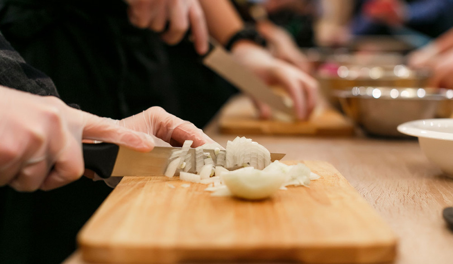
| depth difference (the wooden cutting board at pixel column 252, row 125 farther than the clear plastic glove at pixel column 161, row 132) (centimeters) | 35 |
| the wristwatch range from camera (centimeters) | 140 |
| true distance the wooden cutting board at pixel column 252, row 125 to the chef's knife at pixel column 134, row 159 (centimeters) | 44 |
